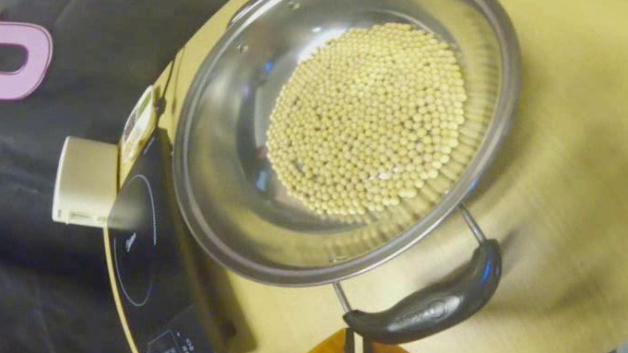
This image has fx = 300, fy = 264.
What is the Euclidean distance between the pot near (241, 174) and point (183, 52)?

0.529m

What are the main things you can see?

Metal pan, pale round beans, black cooktop, small pale boxy object, pink object

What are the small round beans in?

The metal pan

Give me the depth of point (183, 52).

0.581m

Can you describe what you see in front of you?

A shiny metal pan with a black handle sits on a light wood-coloured surface, holding a layer of small, round, pale yellow beans. Beside it is a black cooktop with a circle marked on it, and a small pale boxy object is nearby. The area on the left is dark, with part of a pink object at its edge.

